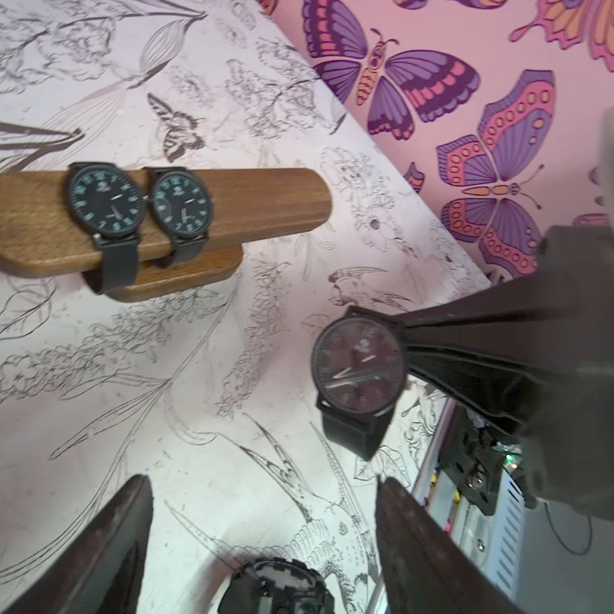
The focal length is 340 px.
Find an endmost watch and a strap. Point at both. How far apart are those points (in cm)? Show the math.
Endmost watch: at (359, 365), depth ≈ 14.8 cm
Strap: at (120, 252), depth ≈ 19.3 cm
Difference in the image plane ≈ 13.2 cm
Depth difference = 19.3 − 14.8 = 4.5 cm
Distance = √(difference in the image plane² + depth difference²) = √(13.2² + 4.5²) = 13.9 cm
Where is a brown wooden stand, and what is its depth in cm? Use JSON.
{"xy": [31, 241], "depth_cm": 16.9}
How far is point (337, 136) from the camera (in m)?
0.545
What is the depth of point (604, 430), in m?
0.128
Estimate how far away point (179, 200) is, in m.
0.213
